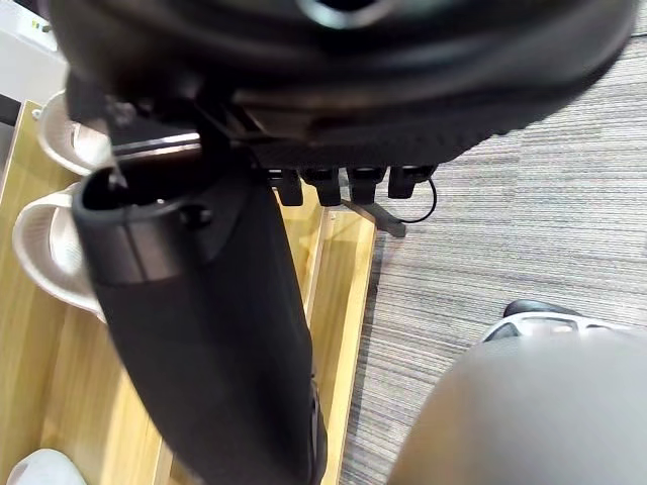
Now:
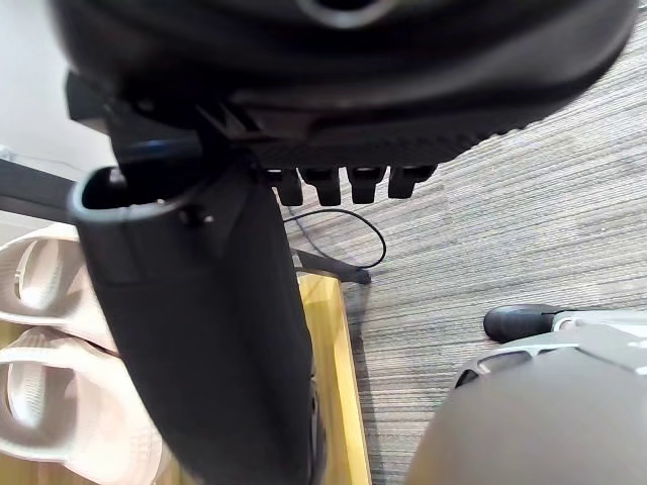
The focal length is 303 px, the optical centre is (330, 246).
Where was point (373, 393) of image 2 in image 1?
[372, 339]
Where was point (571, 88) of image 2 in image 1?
on the gripper
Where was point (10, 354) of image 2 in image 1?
[60, 200]
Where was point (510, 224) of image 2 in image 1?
[573, 221]
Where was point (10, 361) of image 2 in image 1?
[60, 207]
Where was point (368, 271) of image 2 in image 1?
[406, 226]
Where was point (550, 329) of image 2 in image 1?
hidden
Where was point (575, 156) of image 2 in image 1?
out of view
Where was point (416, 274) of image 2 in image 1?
[453, 243]
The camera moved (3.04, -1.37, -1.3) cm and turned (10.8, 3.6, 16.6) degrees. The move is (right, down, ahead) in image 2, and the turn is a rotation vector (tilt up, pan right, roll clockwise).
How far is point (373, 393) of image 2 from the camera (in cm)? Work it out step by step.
Same point in image 1: (372, 339)
Lens distortion: small
Corrected for the turn = (372, 339) rotated by (-10.8, -3.6, -16.6) degrees = (390, 389)
Disparity in x = 390 - 373 = 17 px
Pixels from centre = 390 - 330 = 60 px
Depth = (focal length * move right - pixels from centre * move ahead) / disparity = (303 * 3.04 - 60 * (-1.3)) / 17 = (921.12 - (-78)) / 17 = 999.12 / 17 = 58.8 cm
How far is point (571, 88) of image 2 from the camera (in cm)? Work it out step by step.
Same point in image 1: it moves with the camera, so can't triangulate
Depth by eye ~ 4.7 cm
